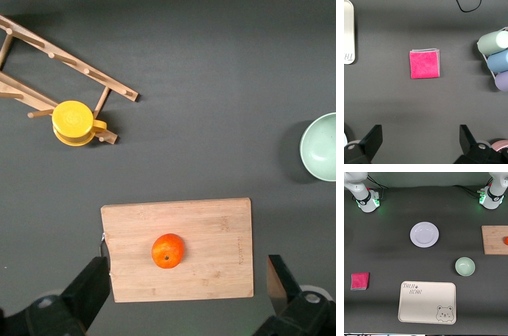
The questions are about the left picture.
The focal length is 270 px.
Determine whether the orange seen at (167, 250) is within 94 cm of the end-effector fingertips. True or false? -> true
